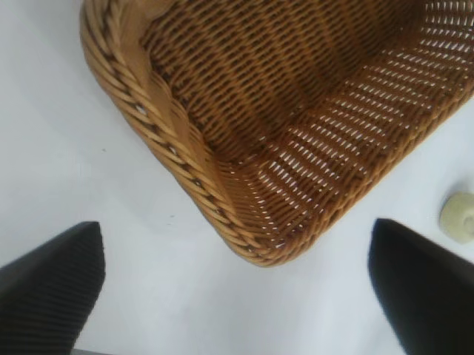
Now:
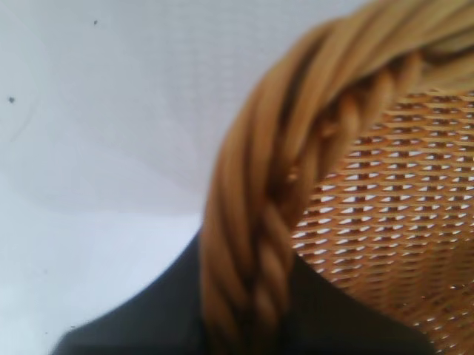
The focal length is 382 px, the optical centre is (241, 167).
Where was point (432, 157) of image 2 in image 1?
out of view
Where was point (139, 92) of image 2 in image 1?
out of view
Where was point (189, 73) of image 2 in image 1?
out of view
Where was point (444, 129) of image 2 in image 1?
out of view
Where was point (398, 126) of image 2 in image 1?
out of view
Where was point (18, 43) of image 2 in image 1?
out of view
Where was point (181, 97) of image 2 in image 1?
out of view
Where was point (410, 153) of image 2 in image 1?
out of view
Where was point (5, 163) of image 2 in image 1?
out of view
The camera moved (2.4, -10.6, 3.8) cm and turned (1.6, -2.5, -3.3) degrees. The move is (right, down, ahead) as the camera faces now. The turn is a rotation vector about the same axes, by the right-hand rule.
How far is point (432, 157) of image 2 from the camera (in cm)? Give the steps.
Match in image 1: out of view, so can't triangulate
Depth ≈ 19.0 cm
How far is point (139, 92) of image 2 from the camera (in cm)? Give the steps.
Match in image 1: out of view, so can't triangulate
Depth ≈ 20.5 cm
